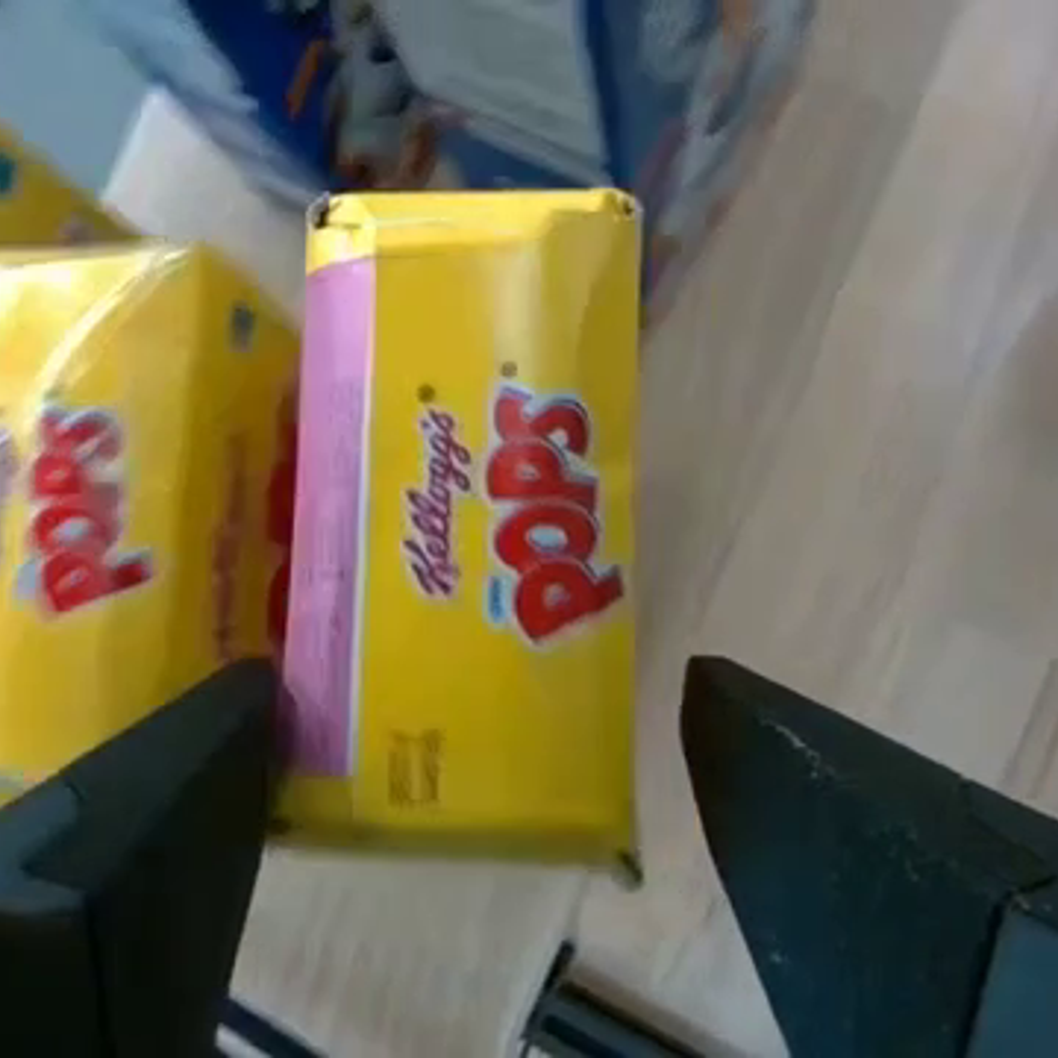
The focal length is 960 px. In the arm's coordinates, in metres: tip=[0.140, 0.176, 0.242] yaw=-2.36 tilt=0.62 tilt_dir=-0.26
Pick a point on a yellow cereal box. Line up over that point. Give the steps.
Yellow cereal box: at (471, 530)
Spot straight below the gripper: (493, 702)
Offset right in the picture: about 0.003 m
Offset up in the picture: about 0.017 m
Picture right, in the arm's axes = (cos(yaw), sin(yaw)) = (cos(-2.36), sin(-2.36)) = (-0.710, -0.704)
Picture up, in the arm's axes = (-sin(yaw), cos(yaw)) = (0.704, -0.710)
Move = offset right * picture right + offset up * picture up = 0.003 * (-0.710, -0.704) + 0.017 * (0.704, -0.710) = (0.010, -0.014) m
Target = tip + move = (0.140, 0.176) + (0.010, -0.014) = (0.150, 0.162) m
Distance to move = sqrt(0.010^2 + (-0.014)^2) = 0.017 m
Lined up before the move (within 0.02 m)? 0.017 < 0.02, so yes
